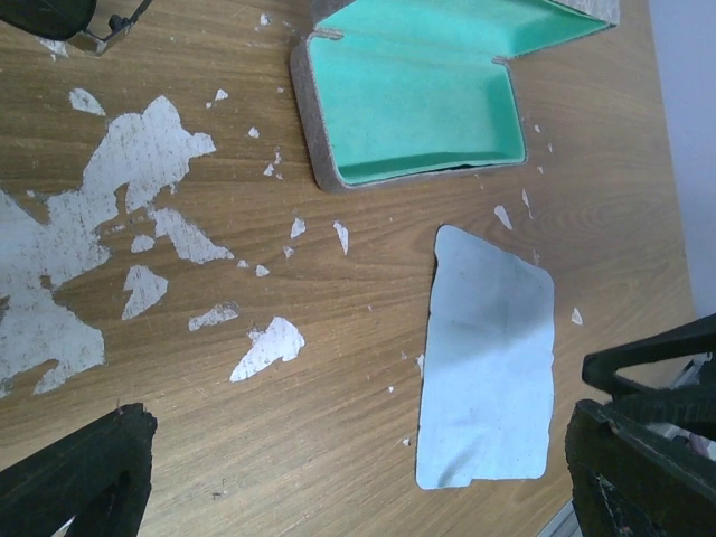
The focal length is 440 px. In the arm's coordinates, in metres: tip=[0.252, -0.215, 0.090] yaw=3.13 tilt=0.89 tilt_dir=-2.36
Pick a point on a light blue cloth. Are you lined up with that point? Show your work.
Light blue cloth: at (488, 386)
Spot straight below the gripper: (212, 395)
Offset right in the image ≈ 0.168 m
Offset up in the image ≈ -0.011 m (measured in the arm's xy plane; from this camera angle, the point appears above the landing spot)
Image right, in the arm's axes = (cos(yaw), sin(yaw)) = (cos(3.13), sin(3.13)) = (-1.000, 0.012)
Image up, in the arm's axes = (-sin(yaw), cos(yaw)) = (-0.012, -1.000)
Move = offset right × image right + offset up × image up = 0.168 × (-1.000, 0.012) + (-0.011) × (-0.012, -1.000) = (-0.168, 0.013) m
Goal = tip + move = (0.252, -0.215) + (-0.168, 0.013) = (0.084, -0.202) m
Length of the move = √((-0.168)² + 0.013²) = 0.169 m
Lined up (within 0.02 m)? 0.169 ≥ 0.02, so no
